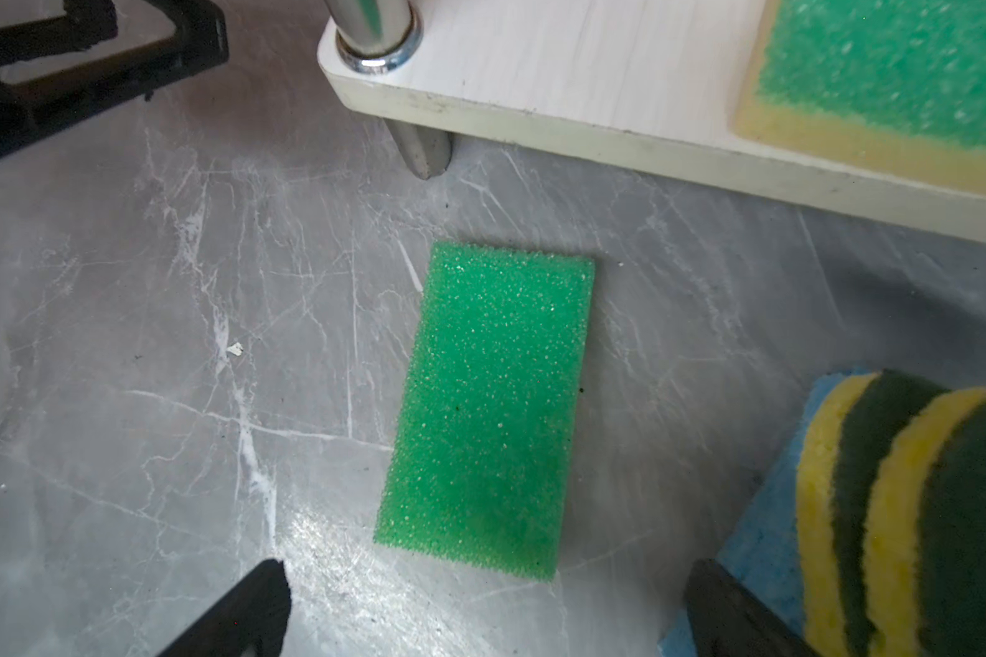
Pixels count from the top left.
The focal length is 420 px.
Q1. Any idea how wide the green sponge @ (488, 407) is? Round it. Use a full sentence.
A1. The breadth of the green sponge @ (488, 407) is about 7 centimeters.

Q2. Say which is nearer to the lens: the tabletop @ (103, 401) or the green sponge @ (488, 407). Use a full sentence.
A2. Of the tabletop @ (103, 401) and the green sponge @ (488, 407), the lower depth value goes to the green sponge.

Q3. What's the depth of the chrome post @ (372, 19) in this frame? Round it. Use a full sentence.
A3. The camera depth at the chrome post @ (372, 19) is 13 centimeters.

